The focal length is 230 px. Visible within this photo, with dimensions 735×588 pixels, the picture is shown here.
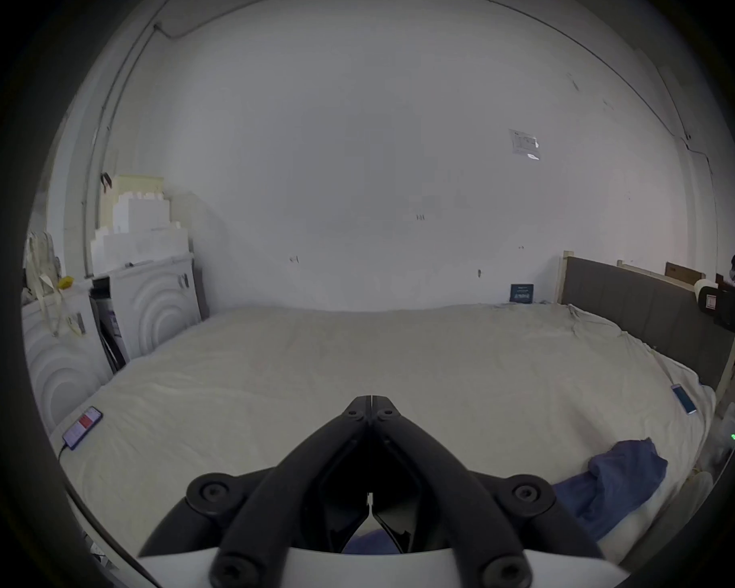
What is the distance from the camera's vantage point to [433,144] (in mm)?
967

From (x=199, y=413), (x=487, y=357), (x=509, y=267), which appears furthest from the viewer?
(x=509, y=267)

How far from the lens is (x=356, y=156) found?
988 mm

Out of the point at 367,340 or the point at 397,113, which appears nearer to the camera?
the point at 367,340

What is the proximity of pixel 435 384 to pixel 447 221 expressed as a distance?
841 mm

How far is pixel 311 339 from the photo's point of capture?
0.79 meters

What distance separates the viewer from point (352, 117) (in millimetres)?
931

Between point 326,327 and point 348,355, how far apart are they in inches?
9.90

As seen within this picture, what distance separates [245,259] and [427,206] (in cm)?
99.7

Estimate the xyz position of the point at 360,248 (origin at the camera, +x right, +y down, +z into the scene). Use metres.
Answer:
(-0.033, -0.224, 1.107)

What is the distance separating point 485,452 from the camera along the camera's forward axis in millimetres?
312

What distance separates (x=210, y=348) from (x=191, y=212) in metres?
0.93

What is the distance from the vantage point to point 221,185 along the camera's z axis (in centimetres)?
101.8

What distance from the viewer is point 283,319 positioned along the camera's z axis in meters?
0.98

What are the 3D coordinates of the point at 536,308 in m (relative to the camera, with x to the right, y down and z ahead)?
(0.906, 0.071, 1.003)

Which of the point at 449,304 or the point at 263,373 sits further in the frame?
the point at 449,304

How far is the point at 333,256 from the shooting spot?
3.669ft
